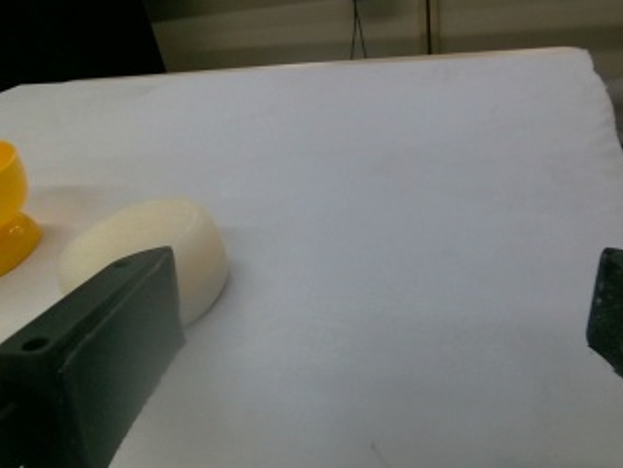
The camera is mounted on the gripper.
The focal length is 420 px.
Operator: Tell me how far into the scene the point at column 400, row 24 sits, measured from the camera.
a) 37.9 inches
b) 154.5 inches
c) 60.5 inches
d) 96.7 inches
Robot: a)
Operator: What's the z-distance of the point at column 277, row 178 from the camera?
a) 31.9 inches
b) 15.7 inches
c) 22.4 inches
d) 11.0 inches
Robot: d)
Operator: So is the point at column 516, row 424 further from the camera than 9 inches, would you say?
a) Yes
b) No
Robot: b)
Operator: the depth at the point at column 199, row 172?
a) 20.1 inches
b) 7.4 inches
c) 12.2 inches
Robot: c)
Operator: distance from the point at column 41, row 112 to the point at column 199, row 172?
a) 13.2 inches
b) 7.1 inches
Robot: a)
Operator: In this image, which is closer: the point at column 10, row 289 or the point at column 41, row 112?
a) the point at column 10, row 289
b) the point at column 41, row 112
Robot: a)
